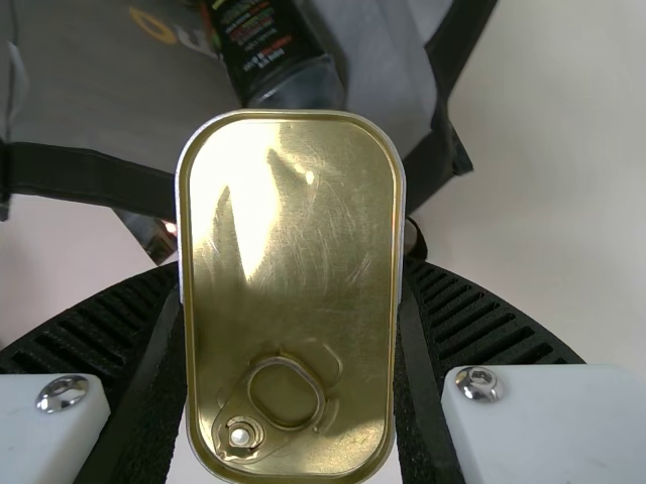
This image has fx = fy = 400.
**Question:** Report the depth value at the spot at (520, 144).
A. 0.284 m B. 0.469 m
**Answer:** A.

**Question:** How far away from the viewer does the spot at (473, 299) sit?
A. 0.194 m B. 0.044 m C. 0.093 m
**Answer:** C.

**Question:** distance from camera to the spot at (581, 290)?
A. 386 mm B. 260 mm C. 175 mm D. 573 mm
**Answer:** B.

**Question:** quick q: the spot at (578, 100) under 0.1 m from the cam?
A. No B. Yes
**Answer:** A.

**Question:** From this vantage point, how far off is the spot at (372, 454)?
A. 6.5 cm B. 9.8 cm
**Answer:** B.

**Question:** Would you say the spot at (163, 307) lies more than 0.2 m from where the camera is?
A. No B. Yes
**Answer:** A.

